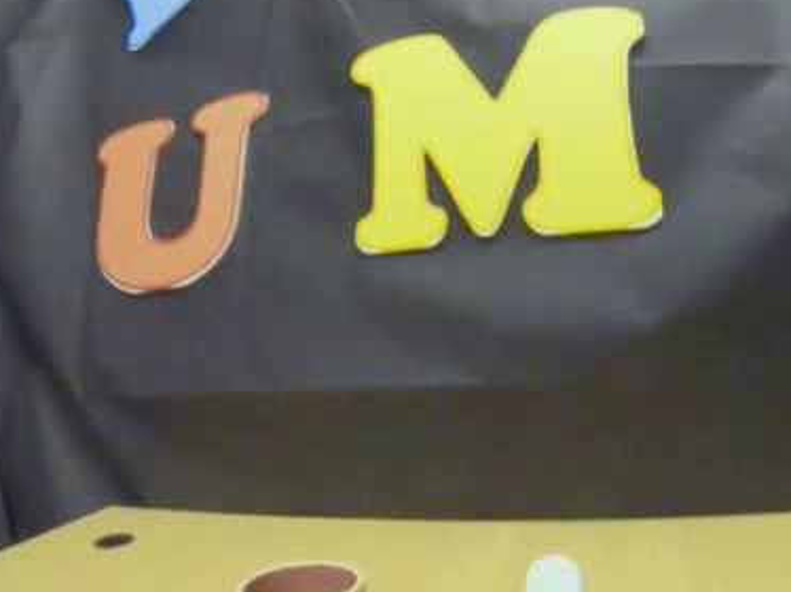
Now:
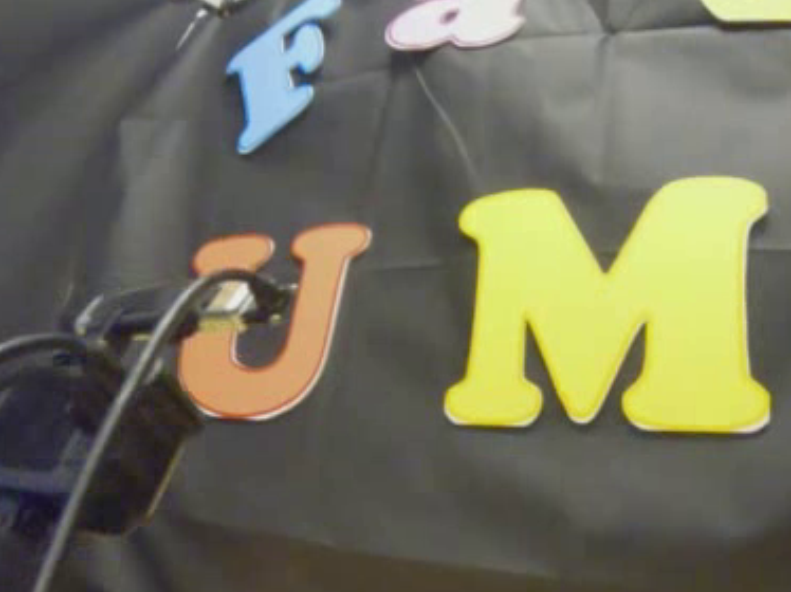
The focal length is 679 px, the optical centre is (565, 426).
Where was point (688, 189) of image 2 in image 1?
[568, 20]
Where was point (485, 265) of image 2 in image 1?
[380, 107]
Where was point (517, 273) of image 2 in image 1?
[411, 111]
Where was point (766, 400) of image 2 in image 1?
[658, 197]
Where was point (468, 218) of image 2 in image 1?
[359, 69]
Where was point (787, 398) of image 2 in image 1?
[678, 194]
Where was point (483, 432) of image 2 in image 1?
[394, 257]
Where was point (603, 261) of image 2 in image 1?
[492, 89]
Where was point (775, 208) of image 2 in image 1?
[652, 30]
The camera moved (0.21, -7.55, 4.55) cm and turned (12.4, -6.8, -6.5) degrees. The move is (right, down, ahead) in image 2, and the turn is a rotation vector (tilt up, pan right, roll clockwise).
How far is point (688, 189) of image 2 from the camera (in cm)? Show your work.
Same point in image 1: (568, 20)
Lens distortion: too large to triangulate
Estimated depth ~ 72.8 cm
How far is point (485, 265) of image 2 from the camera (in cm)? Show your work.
Same point in image 1: (380, 107)
Lens distortion: too large to triangulate
Estimated depth ~ 79.8 cm
